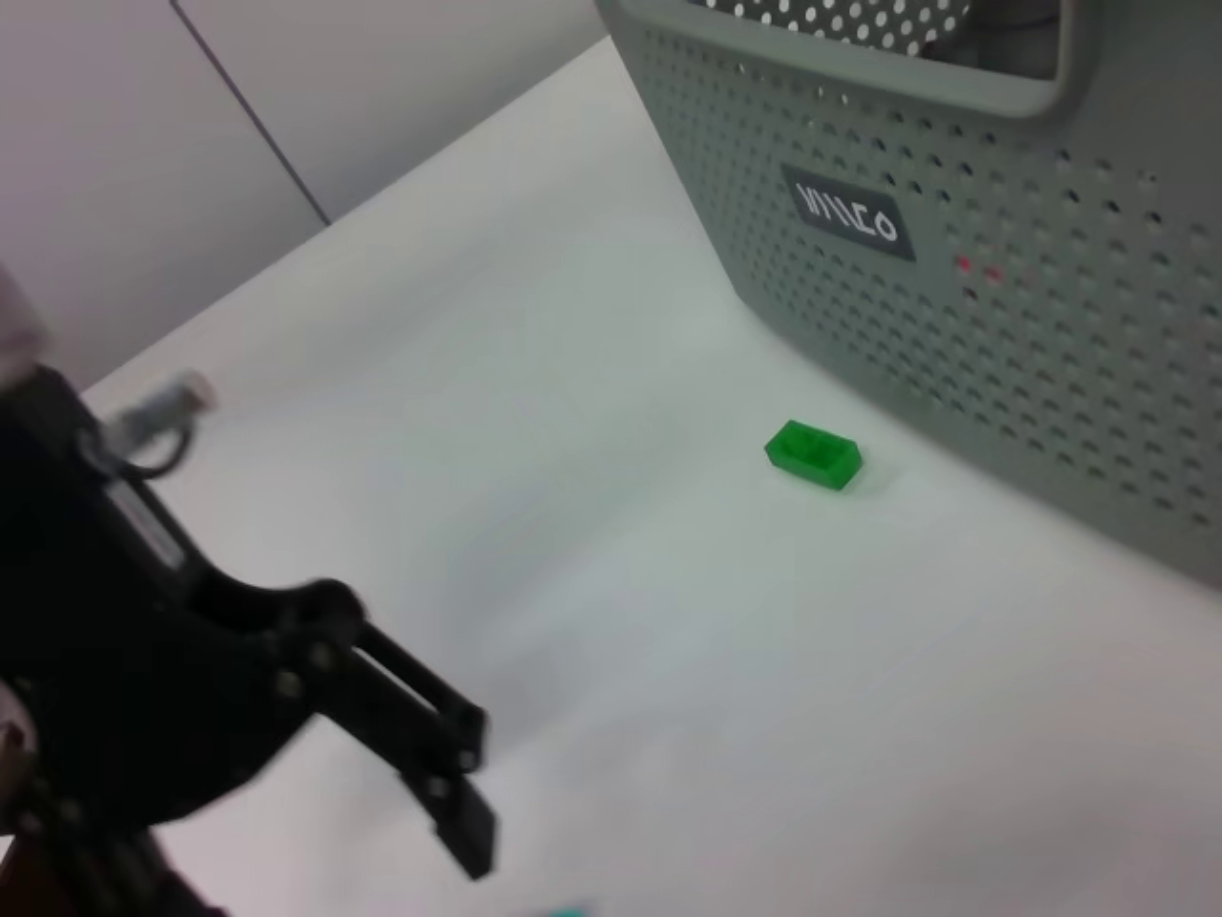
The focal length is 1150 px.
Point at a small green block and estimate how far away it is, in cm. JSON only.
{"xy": [812, 453], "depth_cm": 39.5}
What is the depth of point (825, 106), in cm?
29.5
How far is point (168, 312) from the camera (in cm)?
80.7
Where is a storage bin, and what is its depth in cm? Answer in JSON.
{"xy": [993, 287], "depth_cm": 28.7}
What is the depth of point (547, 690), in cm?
38.6
